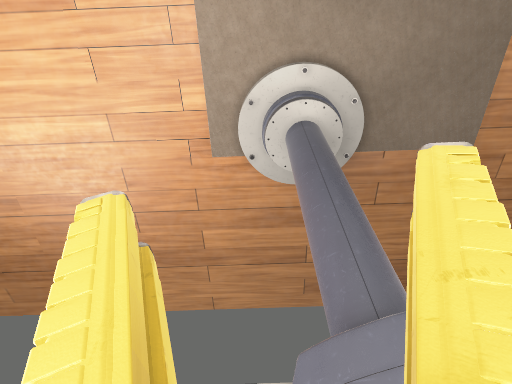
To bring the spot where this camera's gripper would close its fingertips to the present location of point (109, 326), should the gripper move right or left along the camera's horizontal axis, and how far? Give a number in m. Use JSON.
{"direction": "left", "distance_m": 0.043}

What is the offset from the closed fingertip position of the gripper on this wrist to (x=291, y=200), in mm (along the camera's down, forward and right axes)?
(35, 1461, 172)

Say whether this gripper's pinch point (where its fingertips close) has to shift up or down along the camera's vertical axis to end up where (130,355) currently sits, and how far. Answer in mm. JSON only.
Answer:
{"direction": "down", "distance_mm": 28}

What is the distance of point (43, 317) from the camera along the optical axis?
8.1cm

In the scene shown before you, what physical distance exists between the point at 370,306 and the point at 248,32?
1.074 metres

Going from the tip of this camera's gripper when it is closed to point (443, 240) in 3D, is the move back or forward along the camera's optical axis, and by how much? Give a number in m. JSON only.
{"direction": "back", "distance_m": 0.065}

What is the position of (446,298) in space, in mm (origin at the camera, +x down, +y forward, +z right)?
(23, 67, 40)

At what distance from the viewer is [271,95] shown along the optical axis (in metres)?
1.288

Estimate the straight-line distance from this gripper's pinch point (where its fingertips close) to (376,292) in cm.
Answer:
44.4

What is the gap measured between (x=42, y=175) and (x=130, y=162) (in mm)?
438

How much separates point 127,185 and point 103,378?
1.604m

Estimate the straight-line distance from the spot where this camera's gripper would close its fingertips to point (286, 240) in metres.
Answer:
1.625

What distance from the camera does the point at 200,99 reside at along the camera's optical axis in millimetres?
1339

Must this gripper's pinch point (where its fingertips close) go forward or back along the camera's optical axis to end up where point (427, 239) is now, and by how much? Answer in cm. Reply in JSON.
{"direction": "back", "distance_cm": 6.3}

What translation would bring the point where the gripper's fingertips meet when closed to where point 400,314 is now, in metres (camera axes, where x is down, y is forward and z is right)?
(0.159, 0.284, 0.189)

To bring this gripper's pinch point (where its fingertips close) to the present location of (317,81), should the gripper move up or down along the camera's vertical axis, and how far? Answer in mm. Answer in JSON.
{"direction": "up", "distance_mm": 446}

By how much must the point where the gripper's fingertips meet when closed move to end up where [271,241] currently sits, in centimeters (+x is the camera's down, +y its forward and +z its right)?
(26.4, 159.9, 7.8)

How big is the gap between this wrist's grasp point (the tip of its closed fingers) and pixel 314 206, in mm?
645

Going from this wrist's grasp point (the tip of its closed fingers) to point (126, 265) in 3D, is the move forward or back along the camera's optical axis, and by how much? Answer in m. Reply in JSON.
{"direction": "back", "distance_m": 0.050}

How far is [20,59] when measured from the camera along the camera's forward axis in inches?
49.25
